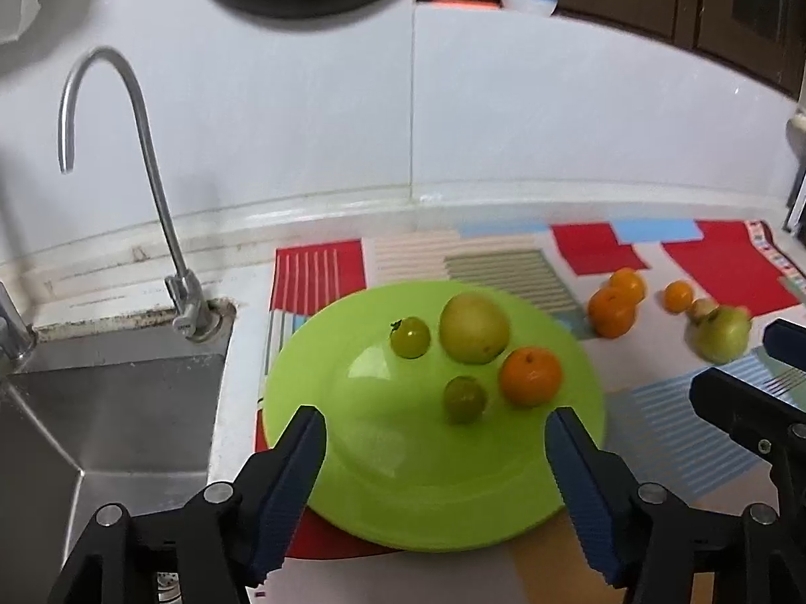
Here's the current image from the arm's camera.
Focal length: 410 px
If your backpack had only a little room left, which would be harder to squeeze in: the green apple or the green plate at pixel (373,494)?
The green plate
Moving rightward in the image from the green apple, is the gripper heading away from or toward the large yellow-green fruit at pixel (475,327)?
Away from
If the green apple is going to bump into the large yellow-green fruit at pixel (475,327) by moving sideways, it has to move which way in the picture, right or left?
Left
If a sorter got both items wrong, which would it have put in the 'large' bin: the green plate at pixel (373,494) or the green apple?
The green apple
